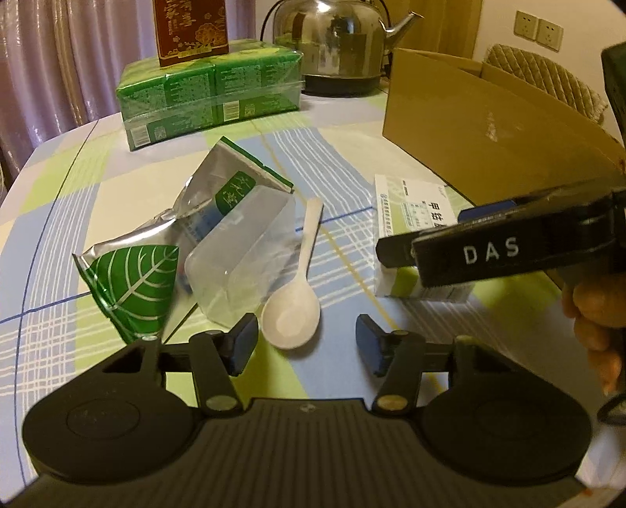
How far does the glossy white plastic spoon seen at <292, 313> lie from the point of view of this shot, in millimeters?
180 millimeters
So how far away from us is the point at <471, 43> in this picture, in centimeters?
67.9 centimeters
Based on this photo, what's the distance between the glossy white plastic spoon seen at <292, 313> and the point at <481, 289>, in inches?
5.8 inches
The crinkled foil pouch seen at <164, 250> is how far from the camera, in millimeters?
163 millimeters
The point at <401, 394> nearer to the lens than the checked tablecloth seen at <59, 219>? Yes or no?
Yes
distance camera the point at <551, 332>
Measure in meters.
0.169 meters
